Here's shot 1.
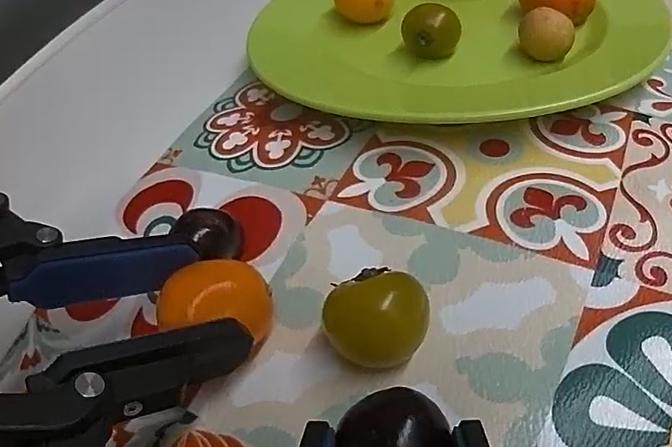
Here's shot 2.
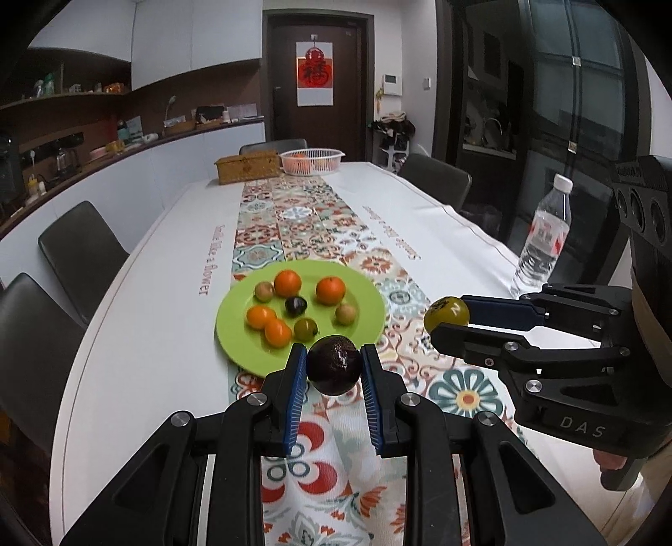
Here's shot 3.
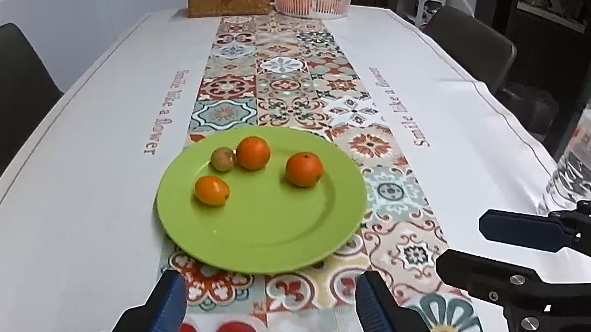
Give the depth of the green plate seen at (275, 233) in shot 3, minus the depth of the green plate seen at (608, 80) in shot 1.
0.146 m
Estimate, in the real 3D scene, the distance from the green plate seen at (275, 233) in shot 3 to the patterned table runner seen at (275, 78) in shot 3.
about 0.359 m
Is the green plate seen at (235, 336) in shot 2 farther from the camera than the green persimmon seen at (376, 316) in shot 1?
yes
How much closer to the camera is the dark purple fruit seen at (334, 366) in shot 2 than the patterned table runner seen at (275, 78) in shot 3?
0.487 m
